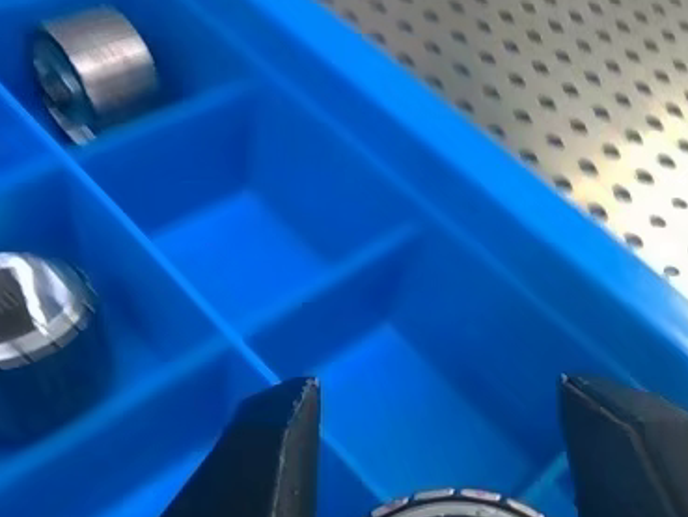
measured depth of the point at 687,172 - 28 centimetres
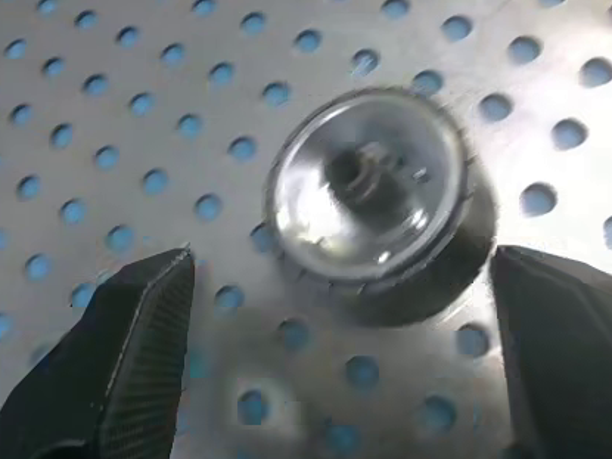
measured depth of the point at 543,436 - 9 centimetres
